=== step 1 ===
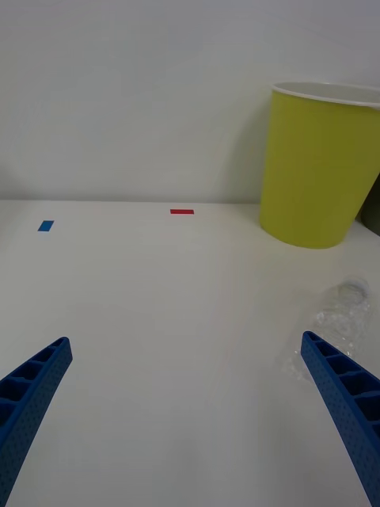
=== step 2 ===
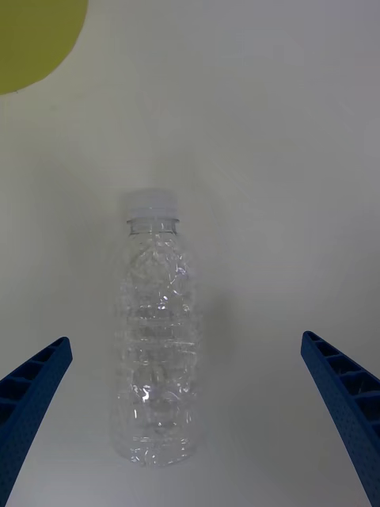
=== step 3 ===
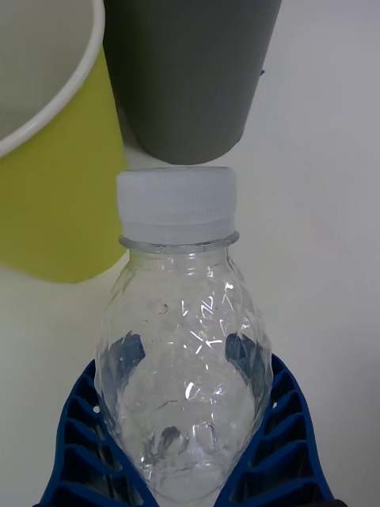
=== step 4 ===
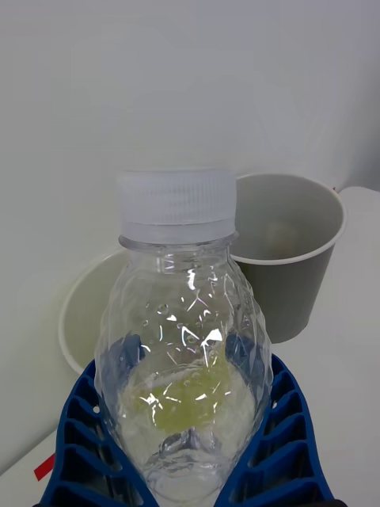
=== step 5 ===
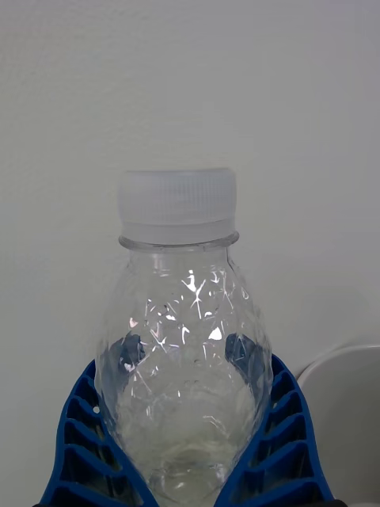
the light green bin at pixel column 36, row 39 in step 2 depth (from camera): 20.7 cm
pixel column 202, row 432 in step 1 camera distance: 26.7 cm
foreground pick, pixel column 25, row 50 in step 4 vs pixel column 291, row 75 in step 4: pixel column 25, row 50 in step 4
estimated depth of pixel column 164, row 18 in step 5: 19.7 cm
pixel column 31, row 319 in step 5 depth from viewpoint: 19.8 cm
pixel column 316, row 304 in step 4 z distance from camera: 58.5 cm
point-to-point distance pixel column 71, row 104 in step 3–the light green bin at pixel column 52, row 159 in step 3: 3.0 cm
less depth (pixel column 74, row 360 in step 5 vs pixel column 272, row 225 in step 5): pixel column 74, row 360 in step 5
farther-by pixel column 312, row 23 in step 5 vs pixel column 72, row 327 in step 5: 3.5 cm
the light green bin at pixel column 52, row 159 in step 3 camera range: 16.6 cm
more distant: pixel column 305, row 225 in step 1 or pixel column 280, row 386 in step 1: pixel column 305, row 225 in step 1
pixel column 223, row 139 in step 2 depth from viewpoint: 22.9 cm
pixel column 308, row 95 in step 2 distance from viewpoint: 22.7 cm
